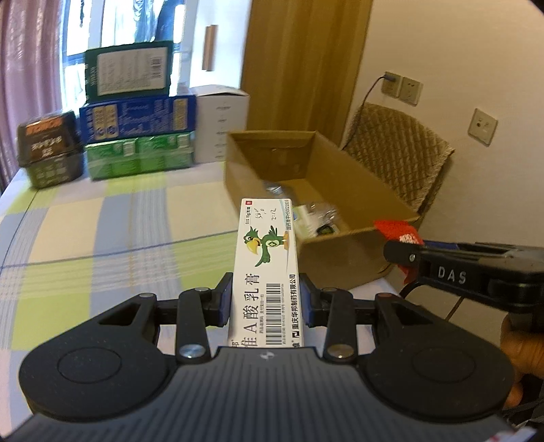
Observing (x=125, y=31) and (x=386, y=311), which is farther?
(x=125, y=31)

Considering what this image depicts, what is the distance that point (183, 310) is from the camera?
0.081 metres

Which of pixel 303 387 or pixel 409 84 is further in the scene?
pixel 409 84

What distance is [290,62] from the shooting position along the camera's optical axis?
2.442ft

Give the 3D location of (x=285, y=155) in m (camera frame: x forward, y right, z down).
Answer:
(0.570, 0.041, -0.140)

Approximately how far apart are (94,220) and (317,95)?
2.765ft

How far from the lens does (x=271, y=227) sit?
169mm

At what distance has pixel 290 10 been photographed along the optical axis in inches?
24.30

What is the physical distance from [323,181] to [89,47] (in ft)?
5.396

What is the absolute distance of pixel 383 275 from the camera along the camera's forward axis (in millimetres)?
396

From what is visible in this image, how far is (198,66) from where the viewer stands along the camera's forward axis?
1.062 metres

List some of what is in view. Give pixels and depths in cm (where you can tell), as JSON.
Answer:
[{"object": "cardboard box", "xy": [347, 177], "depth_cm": 48.5}, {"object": "dark container", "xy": [49, 150]}, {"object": "long white ointment box", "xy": [267, 265], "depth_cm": 14.7}, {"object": "red candy packet", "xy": [398, 231], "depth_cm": 20.4}, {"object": "checked tablecloth", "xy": [102, 221], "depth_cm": 41.7}]

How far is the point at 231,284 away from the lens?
134mm

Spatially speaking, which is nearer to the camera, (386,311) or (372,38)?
(386,311)

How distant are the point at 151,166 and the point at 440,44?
3.107 feet

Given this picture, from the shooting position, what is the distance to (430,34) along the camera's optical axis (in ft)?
1.786

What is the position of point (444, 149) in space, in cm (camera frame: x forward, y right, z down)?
(59.9, 52.7, -20.0)

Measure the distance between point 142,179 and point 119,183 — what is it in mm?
59
